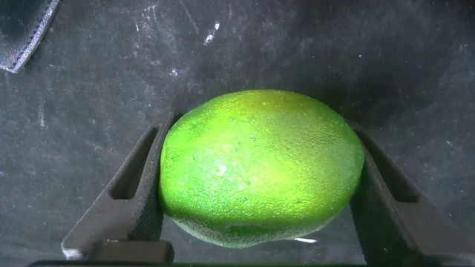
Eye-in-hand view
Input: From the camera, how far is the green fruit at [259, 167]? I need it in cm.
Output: Approximately 7.4 cm.
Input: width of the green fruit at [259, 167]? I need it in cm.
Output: Approximately 7.3 cm.
